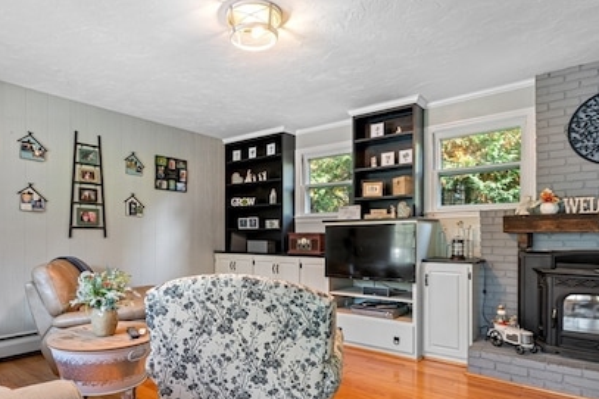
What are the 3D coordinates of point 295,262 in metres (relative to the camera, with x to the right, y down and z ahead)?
(-0.08, 0.78, 4.69)

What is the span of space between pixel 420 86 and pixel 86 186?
3499 mm

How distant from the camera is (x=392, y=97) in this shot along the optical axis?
4207mm

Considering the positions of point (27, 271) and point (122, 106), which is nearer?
point (27, 271)

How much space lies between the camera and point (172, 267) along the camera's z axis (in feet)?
16.0

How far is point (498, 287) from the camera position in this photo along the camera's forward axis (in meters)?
3.74

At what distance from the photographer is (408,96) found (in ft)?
13.7

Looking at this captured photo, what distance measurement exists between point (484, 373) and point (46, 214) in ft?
13.9

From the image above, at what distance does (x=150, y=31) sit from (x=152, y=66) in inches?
23.2

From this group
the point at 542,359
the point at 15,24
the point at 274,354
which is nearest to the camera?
the point at 274,354

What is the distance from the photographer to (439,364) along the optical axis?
11.6 feet

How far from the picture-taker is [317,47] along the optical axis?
10.2ft

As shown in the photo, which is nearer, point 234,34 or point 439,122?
point 234,34

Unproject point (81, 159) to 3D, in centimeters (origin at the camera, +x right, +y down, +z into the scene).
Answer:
(-232, -41, 398)

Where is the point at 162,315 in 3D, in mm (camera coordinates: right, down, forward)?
(-617, 522, 1648)

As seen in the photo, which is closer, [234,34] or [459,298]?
[234,34]

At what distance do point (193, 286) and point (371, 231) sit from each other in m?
2.66

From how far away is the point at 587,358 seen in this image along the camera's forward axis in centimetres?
309

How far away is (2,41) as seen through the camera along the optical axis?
2.78m

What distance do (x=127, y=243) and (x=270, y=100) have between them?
2277 mm

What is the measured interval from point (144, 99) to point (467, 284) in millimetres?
3575

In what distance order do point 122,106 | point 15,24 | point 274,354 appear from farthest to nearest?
1. point 122,106
2. point 15,24
3. point 274,354

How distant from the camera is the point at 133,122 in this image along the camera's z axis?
4.53m
